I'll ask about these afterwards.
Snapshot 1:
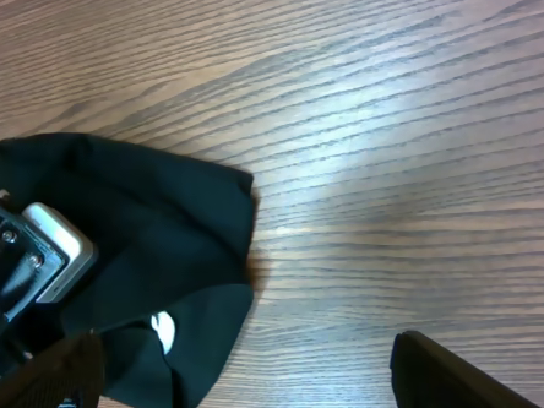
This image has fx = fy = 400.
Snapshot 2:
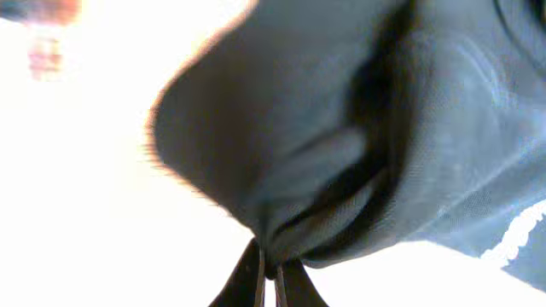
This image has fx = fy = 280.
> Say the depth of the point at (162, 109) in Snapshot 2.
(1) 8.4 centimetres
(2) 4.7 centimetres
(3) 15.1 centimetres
3
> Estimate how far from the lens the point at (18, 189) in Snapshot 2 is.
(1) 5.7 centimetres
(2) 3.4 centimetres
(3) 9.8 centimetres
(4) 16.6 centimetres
4
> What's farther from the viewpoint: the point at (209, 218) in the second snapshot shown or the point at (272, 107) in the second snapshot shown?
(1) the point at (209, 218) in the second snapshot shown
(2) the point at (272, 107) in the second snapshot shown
1
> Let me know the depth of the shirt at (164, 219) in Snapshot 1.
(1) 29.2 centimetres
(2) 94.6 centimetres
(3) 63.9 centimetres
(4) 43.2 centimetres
1
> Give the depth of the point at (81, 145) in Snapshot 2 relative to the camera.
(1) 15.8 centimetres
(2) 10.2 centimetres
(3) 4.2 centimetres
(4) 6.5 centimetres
1
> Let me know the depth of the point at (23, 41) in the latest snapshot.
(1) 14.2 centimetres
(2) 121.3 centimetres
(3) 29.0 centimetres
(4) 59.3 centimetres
1
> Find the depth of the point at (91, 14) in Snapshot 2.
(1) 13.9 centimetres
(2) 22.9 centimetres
1
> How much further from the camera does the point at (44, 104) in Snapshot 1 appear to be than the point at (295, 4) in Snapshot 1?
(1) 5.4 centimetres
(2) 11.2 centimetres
1
